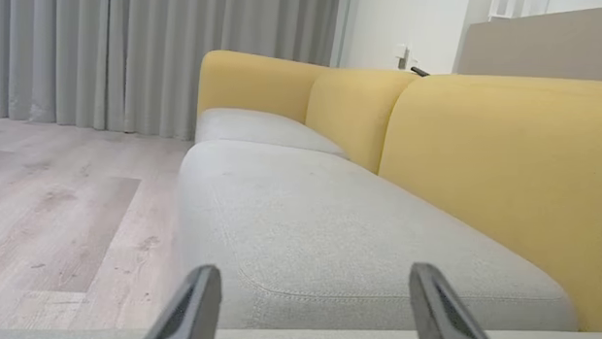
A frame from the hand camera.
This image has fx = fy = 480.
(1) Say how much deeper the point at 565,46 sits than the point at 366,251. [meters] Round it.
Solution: 0.7 m
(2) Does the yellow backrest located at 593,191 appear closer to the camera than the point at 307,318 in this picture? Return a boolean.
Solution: False
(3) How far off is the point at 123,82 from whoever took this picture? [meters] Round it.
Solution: 3.5 m
